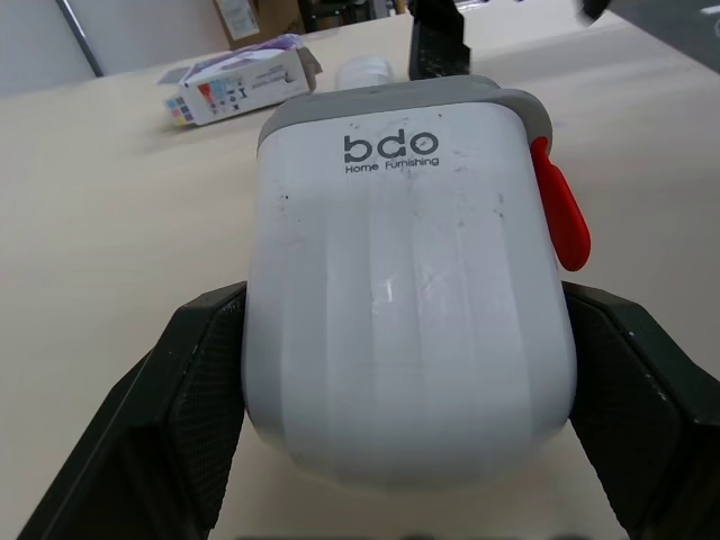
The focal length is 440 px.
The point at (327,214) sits 9 cm from the camera.
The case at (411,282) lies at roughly 8 cm from the camera.
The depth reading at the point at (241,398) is 8 cm.
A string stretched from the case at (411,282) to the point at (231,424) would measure 4 cm.
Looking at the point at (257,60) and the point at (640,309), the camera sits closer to the point at (640,309).
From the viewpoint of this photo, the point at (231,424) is 8 cm away.
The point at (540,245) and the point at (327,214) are 4 cm apart.
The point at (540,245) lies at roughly 8 cm from the camera.
